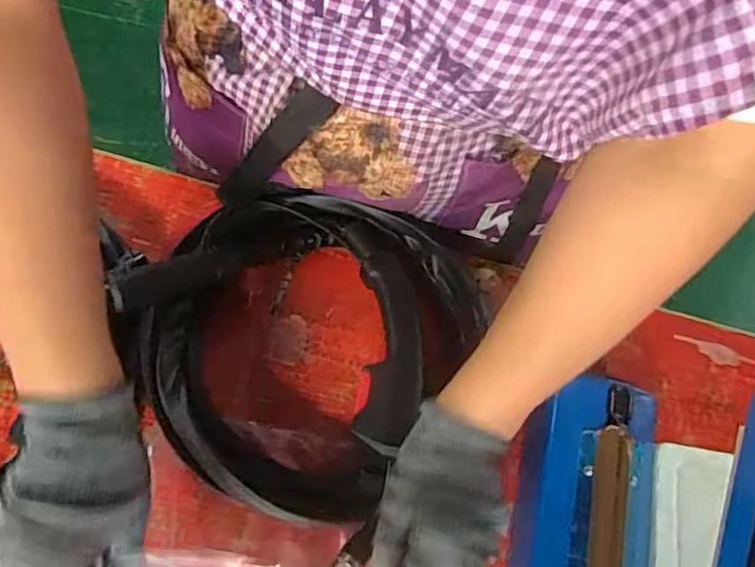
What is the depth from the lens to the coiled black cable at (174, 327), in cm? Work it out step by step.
Edge pixels: (395, 213), (222, 493)
Actual size across the line of sight: about 25.4 cm
Apparent size = sqrt((395 - 222)^2 + (493 - 213)^2) = 329 px
Focal length: about 600 px
Distance from the camera = focal length * actual size / apparent size = 600 * 25.4 / 329 = 46.3 cm
